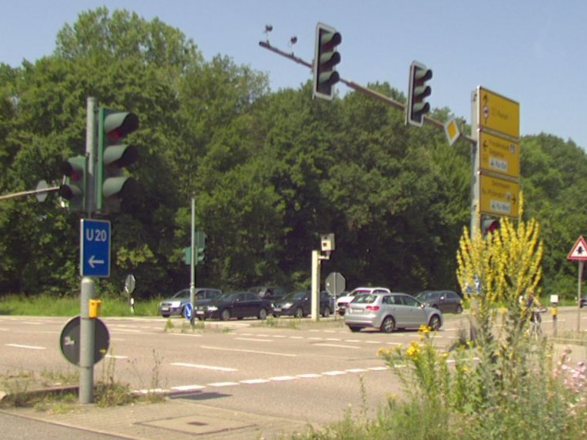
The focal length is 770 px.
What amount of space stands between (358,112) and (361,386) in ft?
171

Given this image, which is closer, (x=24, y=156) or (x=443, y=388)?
(x=443, y=388)

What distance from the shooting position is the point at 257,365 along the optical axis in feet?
46.8

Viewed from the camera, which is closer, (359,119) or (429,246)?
(359,119)

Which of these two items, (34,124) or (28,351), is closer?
(28,351)

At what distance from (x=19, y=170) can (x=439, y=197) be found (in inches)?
1603

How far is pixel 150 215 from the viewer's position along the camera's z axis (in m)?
51.7

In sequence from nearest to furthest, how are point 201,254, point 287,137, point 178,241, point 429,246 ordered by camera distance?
point 201,254 < point 178,241 < point 287,137 < point 429,246

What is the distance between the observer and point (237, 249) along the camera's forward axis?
195 feet

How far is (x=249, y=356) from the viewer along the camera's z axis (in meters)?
16.3

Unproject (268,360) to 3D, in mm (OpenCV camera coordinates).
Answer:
(-510, 2774, 15461)

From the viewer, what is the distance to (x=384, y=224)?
64.8 metres

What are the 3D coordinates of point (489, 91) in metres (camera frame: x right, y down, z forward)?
(4.88, -3.12, 19.71)

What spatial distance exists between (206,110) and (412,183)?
1852 cm

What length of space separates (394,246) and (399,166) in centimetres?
772

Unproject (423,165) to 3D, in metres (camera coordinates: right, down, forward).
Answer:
(10.83, -4.37, 65.09)

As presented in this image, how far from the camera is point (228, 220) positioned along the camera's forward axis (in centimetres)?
4959

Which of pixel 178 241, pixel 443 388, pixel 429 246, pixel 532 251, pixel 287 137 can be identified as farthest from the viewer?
pixel 429 246

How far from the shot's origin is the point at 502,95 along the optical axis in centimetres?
2034

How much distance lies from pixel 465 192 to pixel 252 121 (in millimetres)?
22849

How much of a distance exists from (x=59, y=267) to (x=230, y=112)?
51.4ft

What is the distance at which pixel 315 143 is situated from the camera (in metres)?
59.4

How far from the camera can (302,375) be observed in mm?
12710
